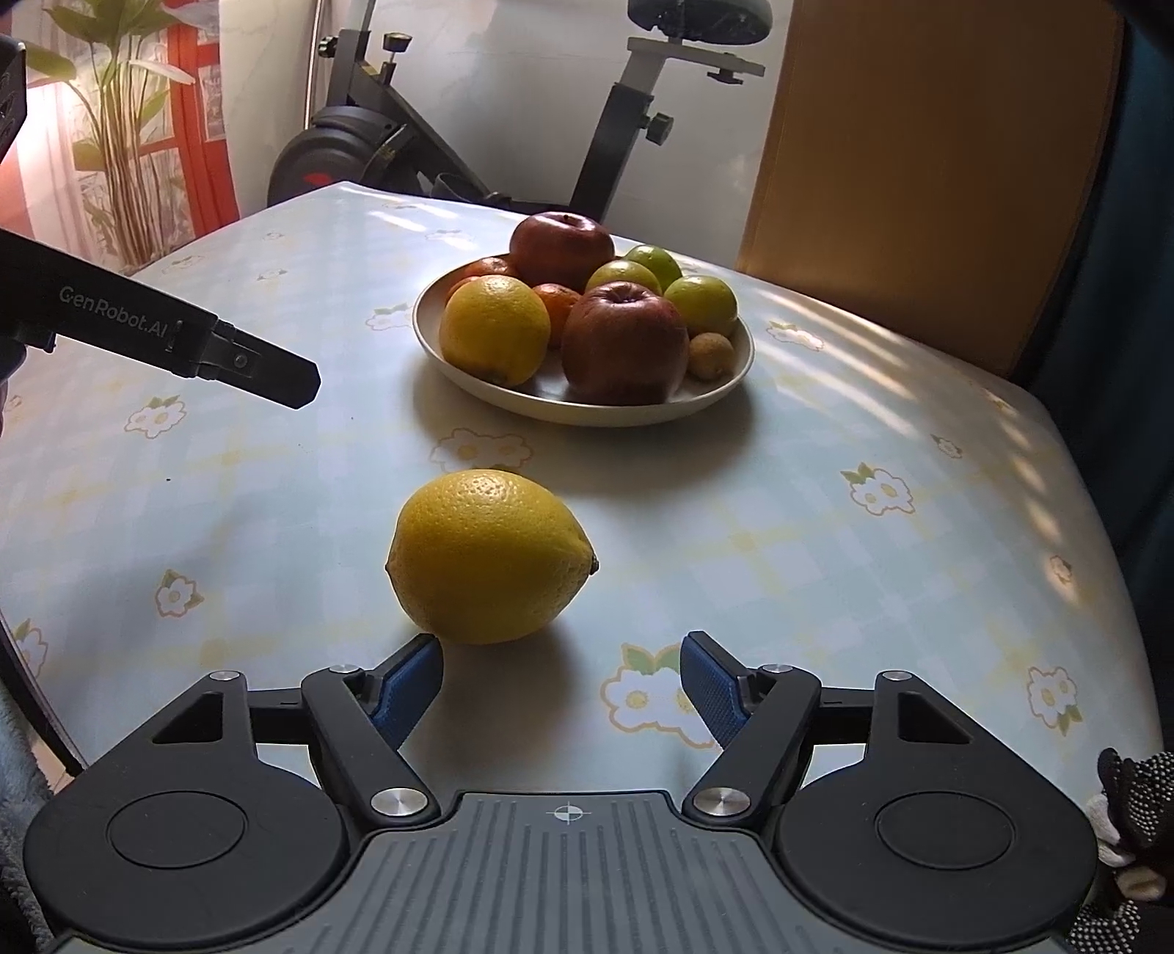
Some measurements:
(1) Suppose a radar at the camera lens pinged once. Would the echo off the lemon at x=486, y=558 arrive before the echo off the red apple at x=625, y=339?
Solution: yes
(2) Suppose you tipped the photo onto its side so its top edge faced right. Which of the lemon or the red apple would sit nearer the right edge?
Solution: the red apple
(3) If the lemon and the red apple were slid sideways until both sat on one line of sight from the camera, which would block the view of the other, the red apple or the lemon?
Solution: the lemon
